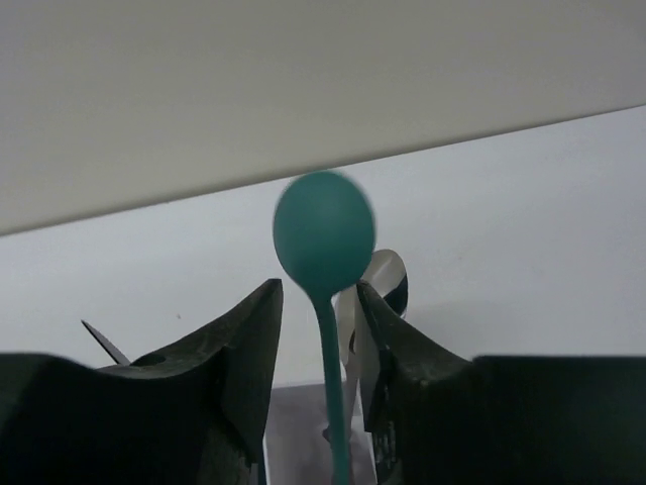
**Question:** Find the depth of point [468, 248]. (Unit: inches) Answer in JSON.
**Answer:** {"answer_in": 14.6}

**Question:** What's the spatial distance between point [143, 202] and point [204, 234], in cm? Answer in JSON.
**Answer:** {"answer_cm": 8.7}

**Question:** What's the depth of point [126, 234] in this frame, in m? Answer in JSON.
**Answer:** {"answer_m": 0.423}

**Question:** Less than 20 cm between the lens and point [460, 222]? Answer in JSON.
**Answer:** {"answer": false}

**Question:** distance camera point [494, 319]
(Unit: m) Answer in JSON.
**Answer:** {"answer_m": 0.329}

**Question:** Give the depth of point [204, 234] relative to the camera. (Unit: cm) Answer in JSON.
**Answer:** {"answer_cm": 41.2}

